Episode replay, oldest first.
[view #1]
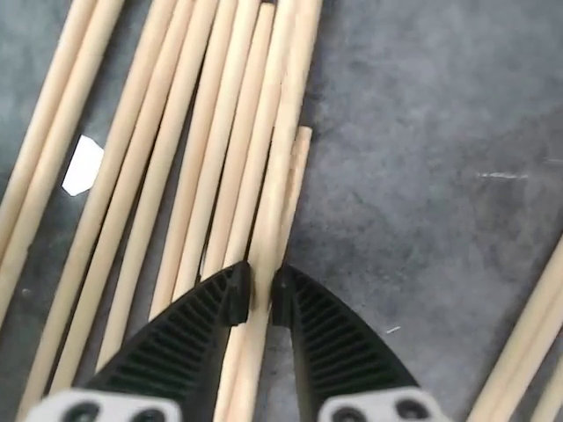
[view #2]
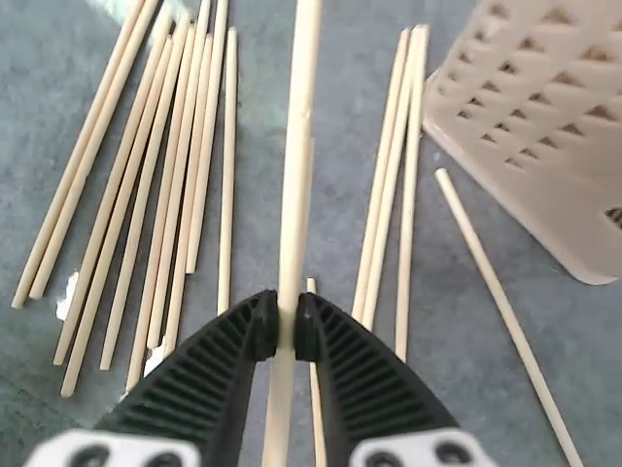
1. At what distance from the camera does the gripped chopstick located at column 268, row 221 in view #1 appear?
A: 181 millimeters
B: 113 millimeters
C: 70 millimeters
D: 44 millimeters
B: 113 millimeters
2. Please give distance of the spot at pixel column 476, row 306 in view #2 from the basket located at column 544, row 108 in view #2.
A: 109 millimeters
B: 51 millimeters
A: 109 millimeters
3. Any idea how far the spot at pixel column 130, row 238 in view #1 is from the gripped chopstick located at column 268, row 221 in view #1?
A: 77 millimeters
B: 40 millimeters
B: 40 millimeters
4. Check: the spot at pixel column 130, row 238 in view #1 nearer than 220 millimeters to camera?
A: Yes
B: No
A: Yes
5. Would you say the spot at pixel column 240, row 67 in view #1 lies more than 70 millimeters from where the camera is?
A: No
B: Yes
B: Yes
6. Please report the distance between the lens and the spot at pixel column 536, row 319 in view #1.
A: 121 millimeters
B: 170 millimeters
A: 121 millimeters
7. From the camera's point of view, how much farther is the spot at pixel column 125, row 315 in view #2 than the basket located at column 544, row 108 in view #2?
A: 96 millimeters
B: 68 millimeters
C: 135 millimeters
B: 68 millimeters
